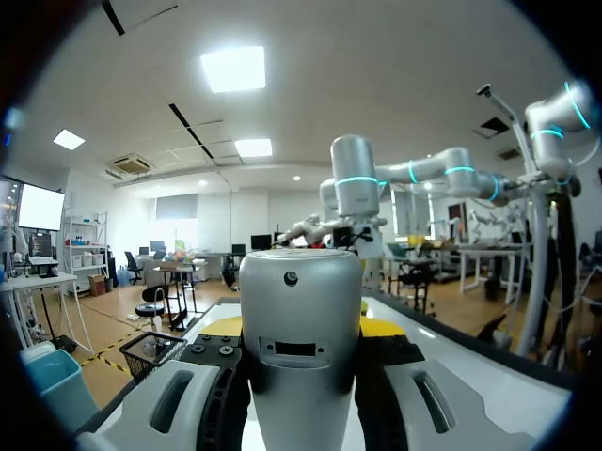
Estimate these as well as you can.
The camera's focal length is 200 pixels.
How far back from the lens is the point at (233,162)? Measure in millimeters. About 3695 millimeters
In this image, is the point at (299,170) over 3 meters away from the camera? Yes
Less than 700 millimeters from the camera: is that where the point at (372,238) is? Yes
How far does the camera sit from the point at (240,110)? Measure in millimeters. About 2079 millimeters
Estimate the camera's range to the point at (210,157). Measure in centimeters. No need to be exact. About 329 centimeters
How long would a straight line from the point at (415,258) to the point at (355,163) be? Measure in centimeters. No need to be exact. About 212 centimeters
